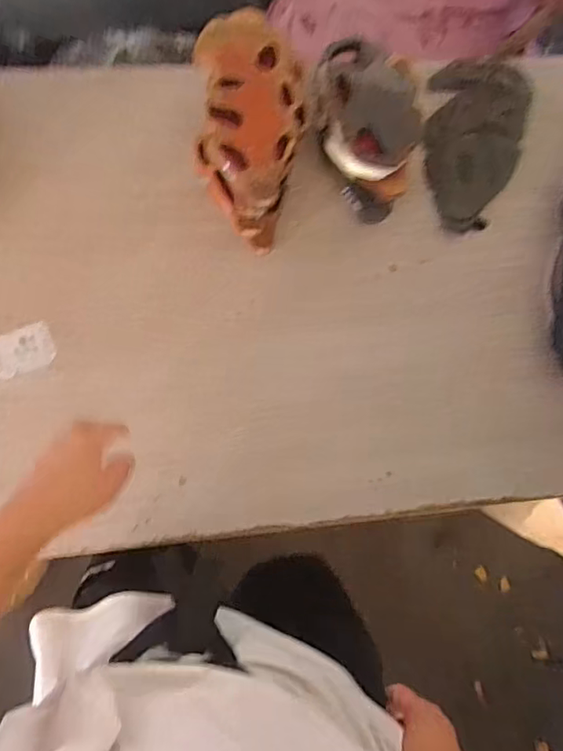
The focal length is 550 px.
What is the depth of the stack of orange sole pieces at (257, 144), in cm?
63.0
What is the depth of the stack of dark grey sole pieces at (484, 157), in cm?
72.9
